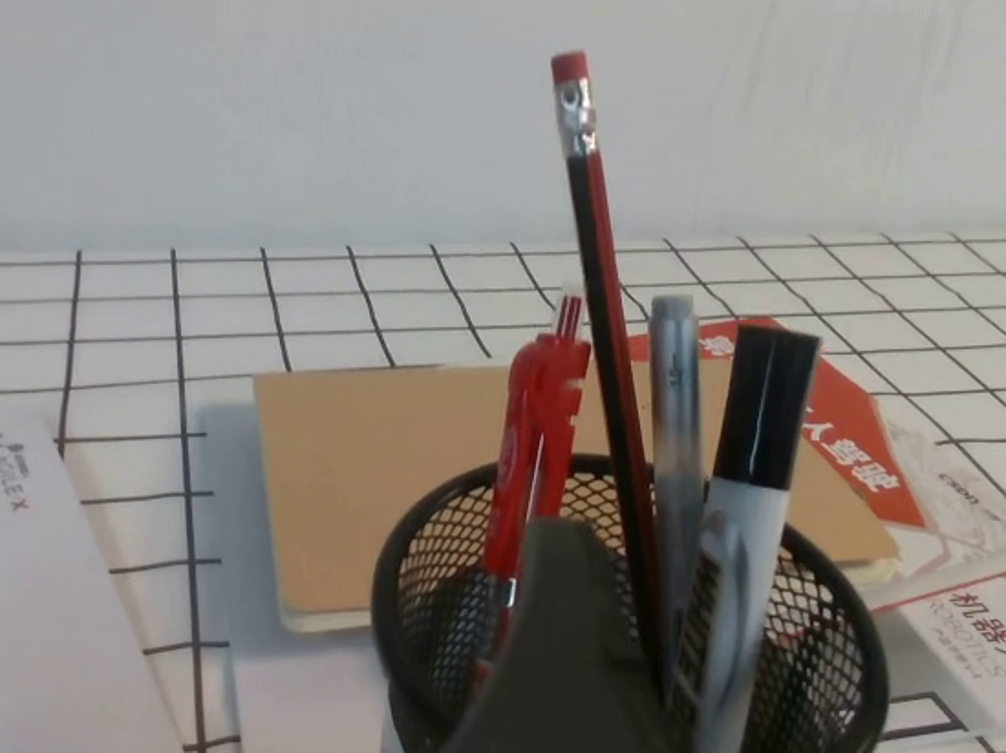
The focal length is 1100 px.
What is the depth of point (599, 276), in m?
0.221
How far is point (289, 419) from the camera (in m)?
0.426
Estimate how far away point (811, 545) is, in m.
0.221
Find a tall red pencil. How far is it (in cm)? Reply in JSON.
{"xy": [569, 68], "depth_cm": 21.5}
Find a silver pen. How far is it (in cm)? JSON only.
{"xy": [679, 470], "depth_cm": 22.6}
